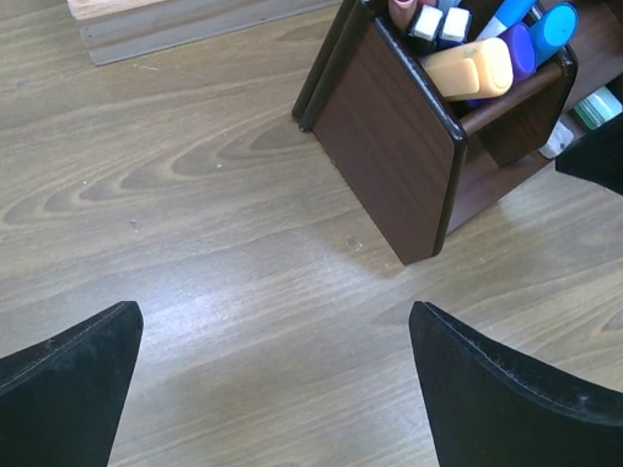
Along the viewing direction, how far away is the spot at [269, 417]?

30.7 cm

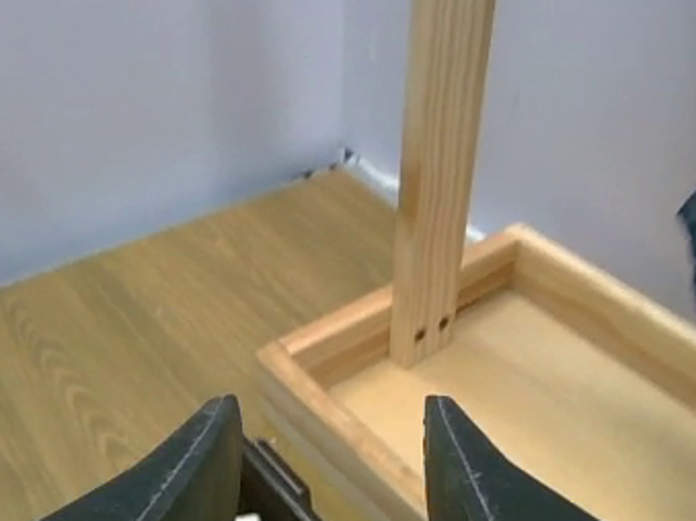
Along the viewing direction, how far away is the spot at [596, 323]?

56.1 cm

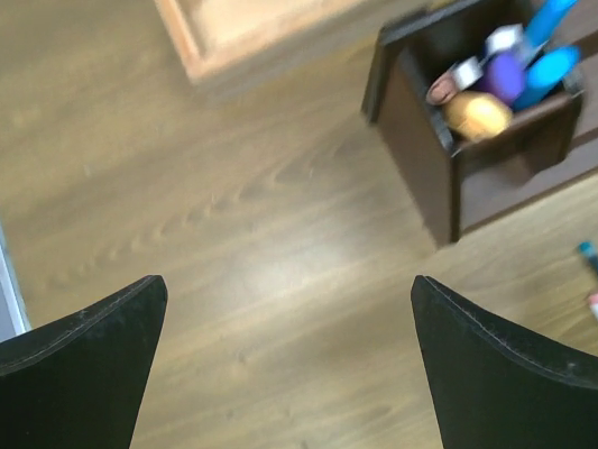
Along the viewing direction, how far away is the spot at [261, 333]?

37.3 cm

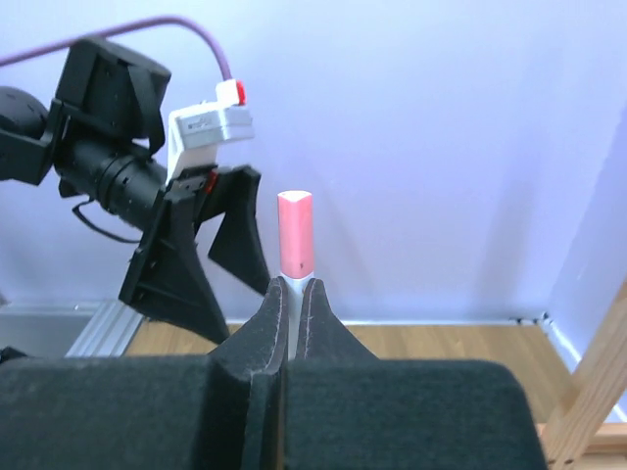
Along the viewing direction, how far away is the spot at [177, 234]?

26.3 cm

